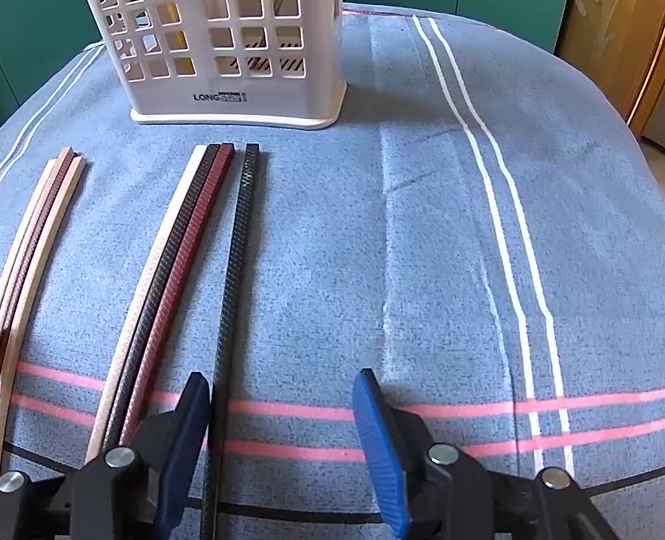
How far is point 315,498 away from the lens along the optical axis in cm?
10.7

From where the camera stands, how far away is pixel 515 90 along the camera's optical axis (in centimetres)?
24.2

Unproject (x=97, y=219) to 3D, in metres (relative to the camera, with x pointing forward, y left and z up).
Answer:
(0.171, 0.117, 0.027)

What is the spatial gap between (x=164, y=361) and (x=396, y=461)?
94mm

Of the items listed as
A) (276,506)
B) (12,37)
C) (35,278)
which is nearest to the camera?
(276,506)

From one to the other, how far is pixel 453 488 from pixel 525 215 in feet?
0.50

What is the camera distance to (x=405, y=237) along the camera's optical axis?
0.17m

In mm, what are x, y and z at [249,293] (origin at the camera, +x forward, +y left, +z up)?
(151, 32, -9)

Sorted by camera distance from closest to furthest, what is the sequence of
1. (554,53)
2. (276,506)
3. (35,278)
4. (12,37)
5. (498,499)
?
1. (498,499)
2. (276,506)
3. (35,278)
4. (12,37)
5. (554,53)

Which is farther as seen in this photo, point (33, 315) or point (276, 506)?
point (33, 315)

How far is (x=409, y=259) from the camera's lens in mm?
163

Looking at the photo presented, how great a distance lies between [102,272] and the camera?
153 millimetres

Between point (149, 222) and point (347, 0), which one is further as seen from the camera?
point (347, 0)

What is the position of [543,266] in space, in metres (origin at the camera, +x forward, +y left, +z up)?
(0.161, -0.097, 0.002)

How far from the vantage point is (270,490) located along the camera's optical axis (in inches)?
4.26

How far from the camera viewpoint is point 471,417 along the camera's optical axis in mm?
124

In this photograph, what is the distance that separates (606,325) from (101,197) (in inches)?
10.20

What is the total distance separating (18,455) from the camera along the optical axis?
0.333ft

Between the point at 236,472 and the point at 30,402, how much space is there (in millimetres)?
90

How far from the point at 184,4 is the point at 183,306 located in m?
0.15

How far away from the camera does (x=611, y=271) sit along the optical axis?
16.2 cm

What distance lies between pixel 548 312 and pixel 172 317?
0.508 ft

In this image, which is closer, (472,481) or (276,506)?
(472,481)
